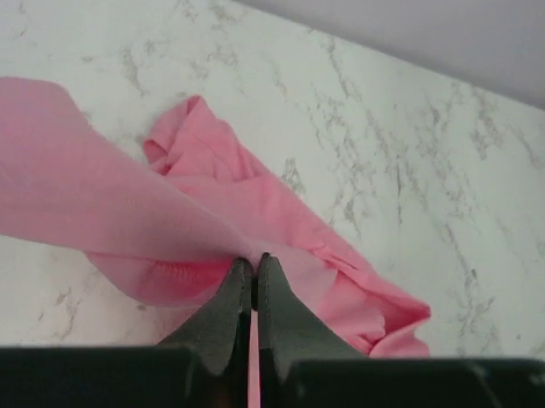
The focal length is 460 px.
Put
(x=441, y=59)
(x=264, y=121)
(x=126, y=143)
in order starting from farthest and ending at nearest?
(x=441, y=59) > (x=264, y=121) > (x=126, y=143)

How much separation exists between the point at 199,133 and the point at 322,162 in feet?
0.532

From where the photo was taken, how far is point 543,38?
2.141 feet

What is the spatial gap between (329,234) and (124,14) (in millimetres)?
359

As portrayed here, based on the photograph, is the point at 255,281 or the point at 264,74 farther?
the point at 264,74

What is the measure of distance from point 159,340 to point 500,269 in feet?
1.486

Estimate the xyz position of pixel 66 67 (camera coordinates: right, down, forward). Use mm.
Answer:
(-226, -150, 492)

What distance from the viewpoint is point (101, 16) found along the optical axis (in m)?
0.532

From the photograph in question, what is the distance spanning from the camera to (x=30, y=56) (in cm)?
48.2

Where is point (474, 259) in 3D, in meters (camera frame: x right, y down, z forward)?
(0.266, 0.073, 0.599)

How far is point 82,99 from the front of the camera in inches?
19.10

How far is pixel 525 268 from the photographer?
625 millimetres

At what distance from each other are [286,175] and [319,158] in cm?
5.5

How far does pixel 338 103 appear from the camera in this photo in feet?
2.013

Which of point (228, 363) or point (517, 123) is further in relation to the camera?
point (517, 123)

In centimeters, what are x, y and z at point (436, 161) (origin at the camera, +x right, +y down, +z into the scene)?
(22.9, -6.0, 64.0)

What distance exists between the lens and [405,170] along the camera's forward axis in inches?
24.11

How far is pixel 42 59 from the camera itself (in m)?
0.485

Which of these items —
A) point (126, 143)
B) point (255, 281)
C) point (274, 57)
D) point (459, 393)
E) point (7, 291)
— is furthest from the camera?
point (274, 57)

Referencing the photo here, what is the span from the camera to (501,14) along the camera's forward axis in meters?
0.620

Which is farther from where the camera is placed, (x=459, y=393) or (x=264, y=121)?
(x=264, y=121)

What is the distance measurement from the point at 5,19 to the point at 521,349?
28.52 inches

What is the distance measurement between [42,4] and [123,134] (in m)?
0.185
